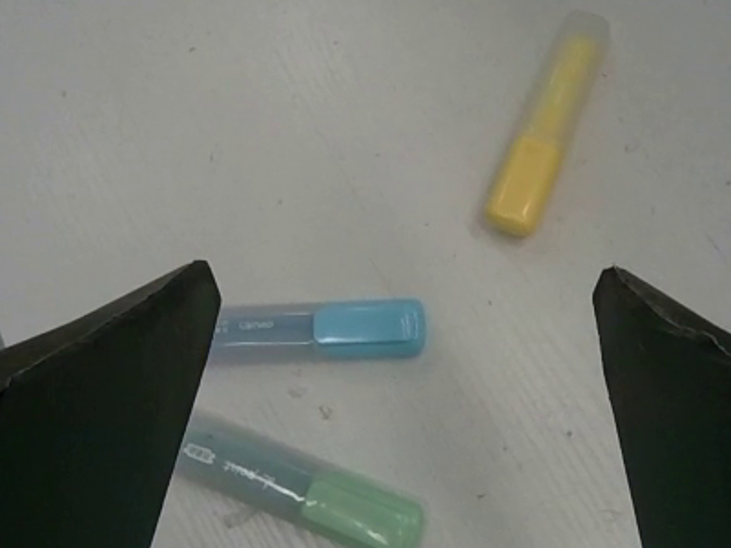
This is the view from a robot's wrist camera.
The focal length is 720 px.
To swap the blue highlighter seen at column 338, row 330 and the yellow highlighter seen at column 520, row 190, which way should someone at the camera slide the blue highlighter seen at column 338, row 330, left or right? right
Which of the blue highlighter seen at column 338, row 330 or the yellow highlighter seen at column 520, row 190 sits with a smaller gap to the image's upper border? the yellow highlighter
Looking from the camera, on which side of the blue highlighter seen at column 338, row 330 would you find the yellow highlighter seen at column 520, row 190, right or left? right
